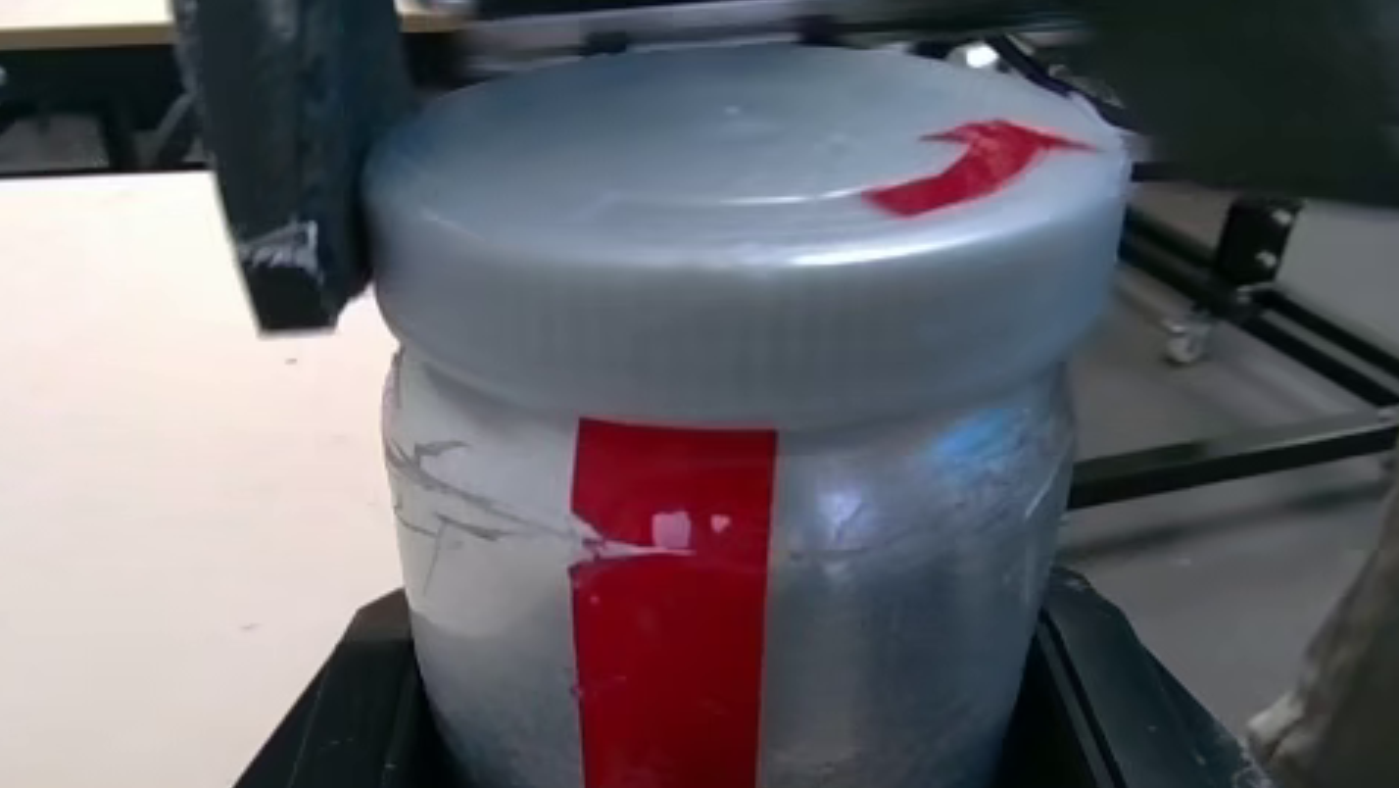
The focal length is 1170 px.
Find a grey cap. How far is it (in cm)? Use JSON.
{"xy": [759, 233], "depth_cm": 7.0}
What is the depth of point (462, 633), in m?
0.091
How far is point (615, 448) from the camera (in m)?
0.075
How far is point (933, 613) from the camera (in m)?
0.084
